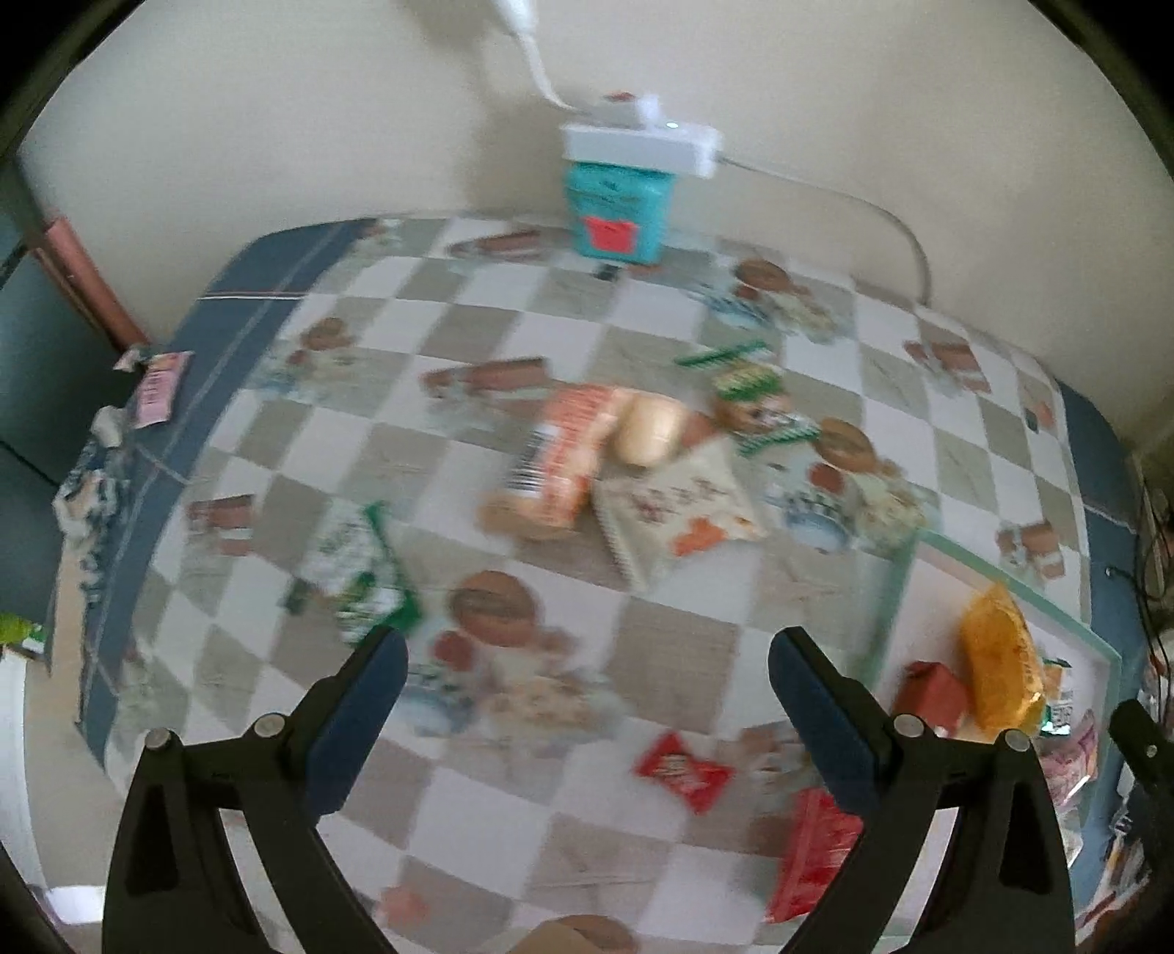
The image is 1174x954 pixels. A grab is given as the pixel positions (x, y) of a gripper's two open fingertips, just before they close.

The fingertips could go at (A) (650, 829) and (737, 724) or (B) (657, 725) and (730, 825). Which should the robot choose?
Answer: A

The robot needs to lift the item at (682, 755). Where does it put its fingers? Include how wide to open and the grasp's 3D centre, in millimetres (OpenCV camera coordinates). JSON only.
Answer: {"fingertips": [[656, 807], [714, 737]], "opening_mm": 46, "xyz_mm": [50, 134, 192]}

